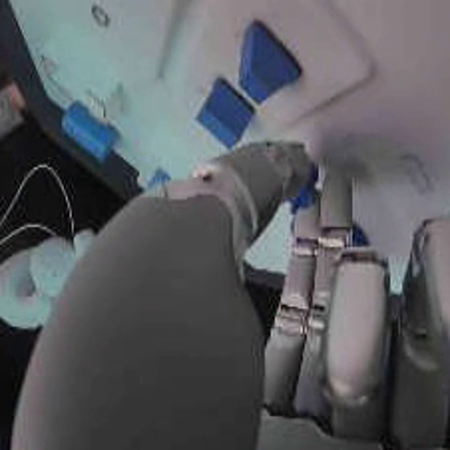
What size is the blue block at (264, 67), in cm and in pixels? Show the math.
Actual size ≈ 1.9 cm
Opposite edges: (243, 42), (280, 86)
Size in pixels = √((280 - 243)² + (86 - 42)²) = 57 px
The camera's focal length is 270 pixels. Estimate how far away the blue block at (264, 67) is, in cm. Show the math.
Depth = focal length × actual size / size in pixels = 270 × 1.9 / 57 = 9.0 cm
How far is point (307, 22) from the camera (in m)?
0.07
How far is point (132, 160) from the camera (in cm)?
32.8
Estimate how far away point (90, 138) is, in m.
0.26
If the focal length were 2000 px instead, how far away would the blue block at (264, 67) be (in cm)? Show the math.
Depth = focal length × actual size / size in pixels = 2000 × 1.9 / 57 = 66.7 cm
